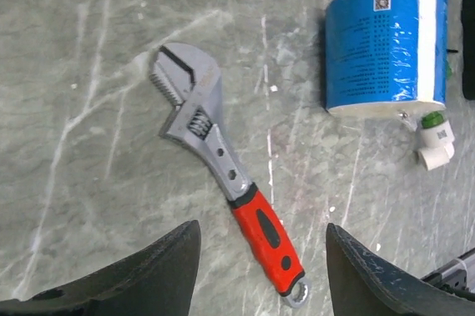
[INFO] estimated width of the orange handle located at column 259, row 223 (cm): 3.4
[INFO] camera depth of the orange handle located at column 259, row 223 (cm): 30.3
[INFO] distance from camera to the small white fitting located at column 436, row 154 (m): 0.481
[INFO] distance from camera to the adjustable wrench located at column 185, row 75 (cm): 25.2
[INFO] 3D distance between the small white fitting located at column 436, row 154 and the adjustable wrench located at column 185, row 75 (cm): 36.1
